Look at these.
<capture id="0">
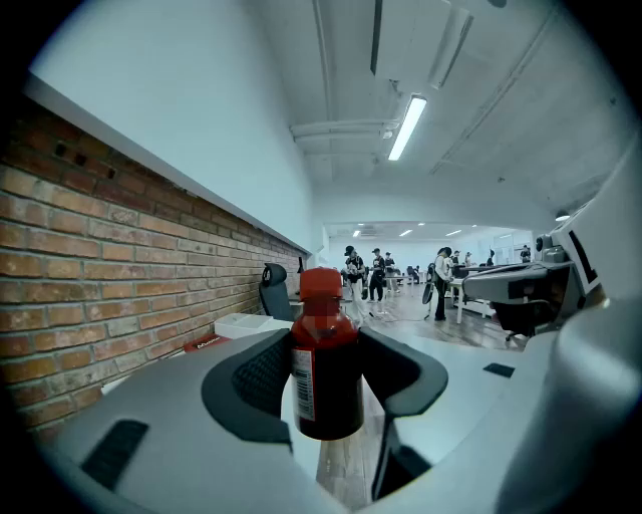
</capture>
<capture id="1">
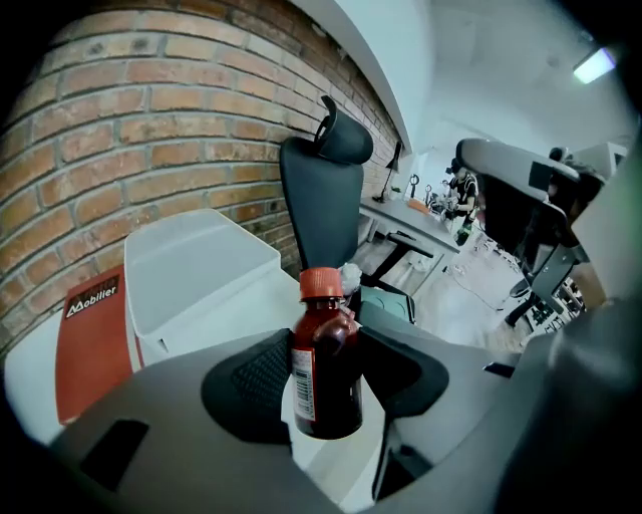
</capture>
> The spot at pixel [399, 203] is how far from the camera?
around 4.8 ft
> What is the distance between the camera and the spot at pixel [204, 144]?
around 0.8 ft
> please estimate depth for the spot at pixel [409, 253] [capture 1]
around 6.6 ft
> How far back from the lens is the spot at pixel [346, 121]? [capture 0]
around 4.4 ft
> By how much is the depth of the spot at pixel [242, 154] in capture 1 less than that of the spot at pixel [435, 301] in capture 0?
10.7 ft
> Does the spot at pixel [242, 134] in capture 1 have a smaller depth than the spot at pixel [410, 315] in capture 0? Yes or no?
yes
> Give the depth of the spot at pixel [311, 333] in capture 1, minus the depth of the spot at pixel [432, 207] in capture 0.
-9.4 ft
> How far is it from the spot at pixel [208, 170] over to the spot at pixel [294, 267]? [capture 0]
around 5.9 ft
